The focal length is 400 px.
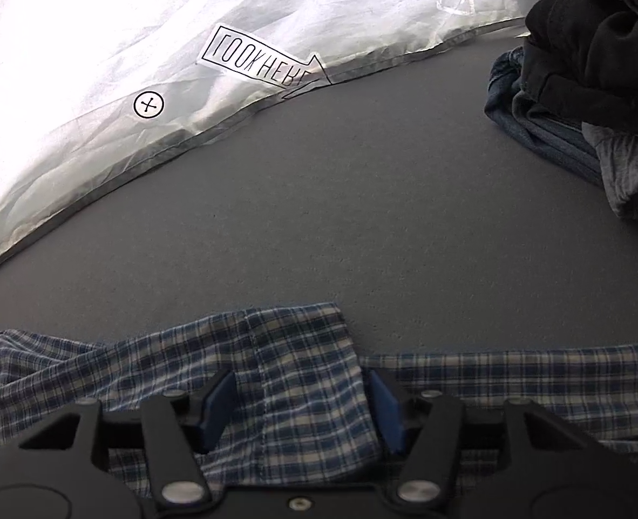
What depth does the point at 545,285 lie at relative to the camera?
0.545ft

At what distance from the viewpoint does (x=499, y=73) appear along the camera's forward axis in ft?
0.829

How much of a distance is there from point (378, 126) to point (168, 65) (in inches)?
9.37

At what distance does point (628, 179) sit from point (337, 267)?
15.8 cm

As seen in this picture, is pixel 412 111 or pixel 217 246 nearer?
pixel 217 246

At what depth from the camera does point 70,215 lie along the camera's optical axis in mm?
316

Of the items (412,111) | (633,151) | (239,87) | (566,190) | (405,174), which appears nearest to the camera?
(633,151)

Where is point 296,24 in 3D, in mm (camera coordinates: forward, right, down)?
(394, -23, -261)

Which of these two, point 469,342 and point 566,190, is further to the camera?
point 566,190

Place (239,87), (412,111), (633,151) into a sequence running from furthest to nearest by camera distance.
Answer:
(239,87) > (412,111) > (633,151)

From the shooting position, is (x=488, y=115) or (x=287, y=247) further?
(x=488, y=115)

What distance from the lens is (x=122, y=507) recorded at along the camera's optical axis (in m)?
0.046

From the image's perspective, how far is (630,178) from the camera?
150 millimetres

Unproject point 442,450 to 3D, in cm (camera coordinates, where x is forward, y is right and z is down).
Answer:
(6.8, 2.4, 3.5)

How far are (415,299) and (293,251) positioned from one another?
0.242 ft

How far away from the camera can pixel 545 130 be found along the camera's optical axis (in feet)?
0.752

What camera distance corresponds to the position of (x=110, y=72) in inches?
13.59

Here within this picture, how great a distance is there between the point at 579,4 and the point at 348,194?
171mm

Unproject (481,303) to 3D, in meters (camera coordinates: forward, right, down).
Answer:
(0.169, 0.072, 0.019)

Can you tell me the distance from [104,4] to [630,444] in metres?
0.487

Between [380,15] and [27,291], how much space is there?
1.529 feet

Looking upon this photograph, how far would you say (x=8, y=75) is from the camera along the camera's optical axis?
0.281 m

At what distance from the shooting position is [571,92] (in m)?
0.156
